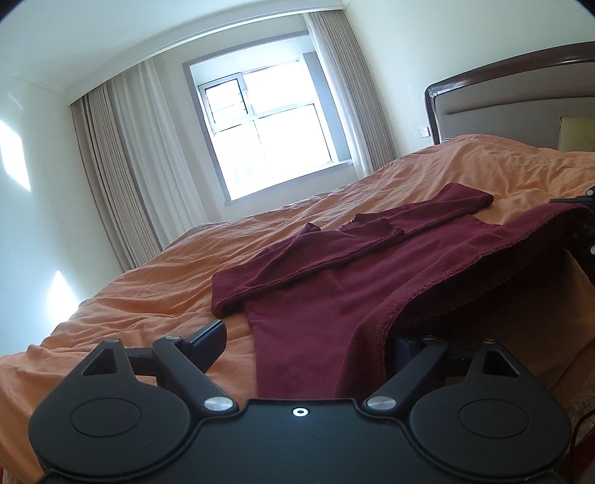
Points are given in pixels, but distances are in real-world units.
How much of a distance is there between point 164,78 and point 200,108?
0.579 metres

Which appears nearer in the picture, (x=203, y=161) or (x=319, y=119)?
(x=203, y=161)

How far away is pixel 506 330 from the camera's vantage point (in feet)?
0.584

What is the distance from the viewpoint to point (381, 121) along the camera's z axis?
2.652 metres

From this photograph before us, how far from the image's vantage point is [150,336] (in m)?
0.385

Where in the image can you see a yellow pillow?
(576,134)

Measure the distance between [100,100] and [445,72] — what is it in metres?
3.253

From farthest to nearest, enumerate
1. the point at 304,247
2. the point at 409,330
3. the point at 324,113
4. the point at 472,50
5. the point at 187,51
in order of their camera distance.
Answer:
the point at 324,113
the point at 187,51
the point at 472,50
the point at 304,247
the point at 409,330

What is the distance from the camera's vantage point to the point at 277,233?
0.691m

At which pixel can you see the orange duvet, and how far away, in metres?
[156, 290], 0.592 metres

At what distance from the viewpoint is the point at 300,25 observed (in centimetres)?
232.5

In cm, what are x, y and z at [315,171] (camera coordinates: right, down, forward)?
(15.4, -91.1, 286.5)

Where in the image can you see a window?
(268, 130)

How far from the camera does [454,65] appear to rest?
4.393 ft

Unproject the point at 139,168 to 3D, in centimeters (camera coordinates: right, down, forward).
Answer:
(-166.7, -91.4, 241.5)

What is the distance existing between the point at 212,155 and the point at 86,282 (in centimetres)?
173.8

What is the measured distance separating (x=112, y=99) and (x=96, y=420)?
332.9 cm

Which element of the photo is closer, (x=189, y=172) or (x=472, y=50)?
(x=472, y=50)

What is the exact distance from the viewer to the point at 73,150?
6.525 feet

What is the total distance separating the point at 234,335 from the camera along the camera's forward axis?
320 mm
